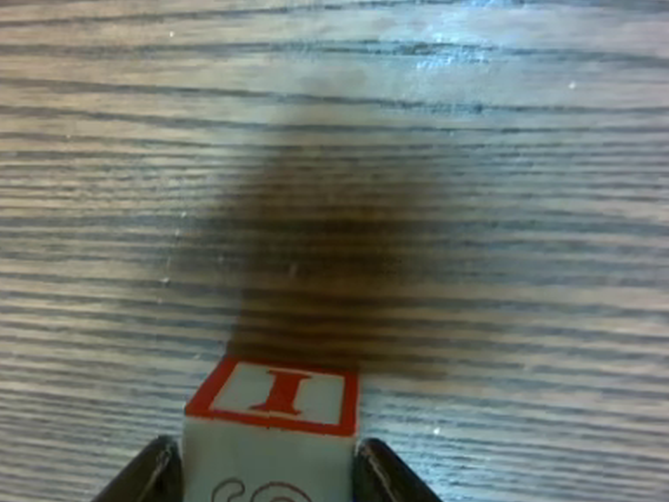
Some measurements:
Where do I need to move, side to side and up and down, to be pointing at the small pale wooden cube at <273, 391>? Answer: 0.2 cm to the right, 0.5 cm up
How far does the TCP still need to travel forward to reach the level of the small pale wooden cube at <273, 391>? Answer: 1.4 cm
